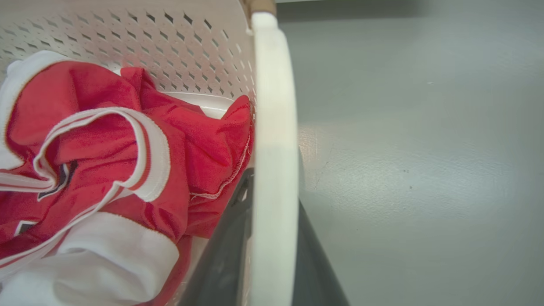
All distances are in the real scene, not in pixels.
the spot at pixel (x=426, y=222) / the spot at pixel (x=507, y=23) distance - 19.2 cm
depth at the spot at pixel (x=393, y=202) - 19.3 cm
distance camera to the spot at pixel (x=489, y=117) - 18.4 cm
